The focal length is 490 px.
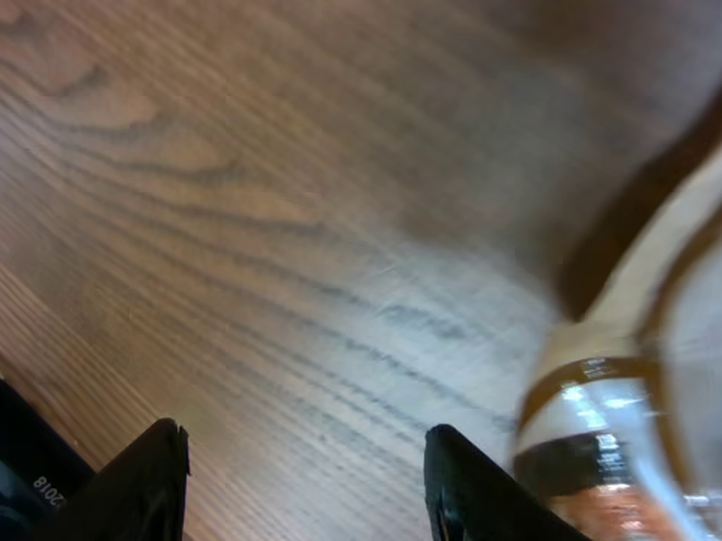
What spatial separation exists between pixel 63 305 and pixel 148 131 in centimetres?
10.5

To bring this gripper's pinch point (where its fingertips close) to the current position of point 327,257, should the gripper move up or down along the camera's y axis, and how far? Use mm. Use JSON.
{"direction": "up", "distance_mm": 38}

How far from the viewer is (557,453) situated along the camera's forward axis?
0.396 feet

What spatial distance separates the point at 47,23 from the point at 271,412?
0.158 meters

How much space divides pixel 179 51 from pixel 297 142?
4.7 centimetres

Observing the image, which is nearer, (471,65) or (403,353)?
(471,65)

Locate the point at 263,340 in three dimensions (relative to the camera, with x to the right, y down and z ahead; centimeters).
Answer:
(-3.3, 2.4, 16.5)

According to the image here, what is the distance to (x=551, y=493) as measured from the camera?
12.1 cm

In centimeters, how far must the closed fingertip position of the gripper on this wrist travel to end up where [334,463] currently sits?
8.3

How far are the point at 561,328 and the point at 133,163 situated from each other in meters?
0.143

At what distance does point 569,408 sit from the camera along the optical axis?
118mm

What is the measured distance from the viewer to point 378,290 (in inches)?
5.49

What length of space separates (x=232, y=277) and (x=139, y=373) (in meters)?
0.079

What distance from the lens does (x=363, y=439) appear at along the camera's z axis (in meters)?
0.161

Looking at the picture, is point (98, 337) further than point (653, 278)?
Yes

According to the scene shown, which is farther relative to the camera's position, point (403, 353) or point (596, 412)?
point (403, 353)

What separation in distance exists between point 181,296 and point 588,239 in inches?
5.25

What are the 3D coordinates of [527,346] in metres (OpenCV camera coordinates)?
(0.042, 0.019, 0.127)

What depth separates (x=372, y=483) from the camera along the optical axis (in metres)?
0.166

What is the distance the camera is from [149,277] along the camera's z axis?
0.588 ft

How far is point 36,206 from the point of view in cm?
19.4

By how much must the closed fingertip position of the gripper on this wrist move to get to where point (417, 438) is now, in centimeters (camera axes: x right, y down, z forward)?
(2.6, 1.7, 5.7)

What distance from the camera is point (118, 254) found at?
182 millimetres

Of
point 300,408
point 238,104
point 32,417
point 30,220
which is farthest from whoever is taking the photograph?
point 32,417

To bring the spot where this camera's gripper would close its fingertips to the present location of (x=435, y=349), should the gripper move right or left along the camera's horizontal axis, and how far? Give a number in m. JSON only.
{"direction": "right", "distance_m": 0.029}

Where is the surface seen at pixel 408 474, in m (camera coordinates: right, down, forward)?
(0.015, 0.065, 0.158)

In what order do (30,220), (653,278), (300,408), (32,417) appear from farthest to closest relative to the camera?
(32,417) → (30,220) → (300,408) → (653,278)
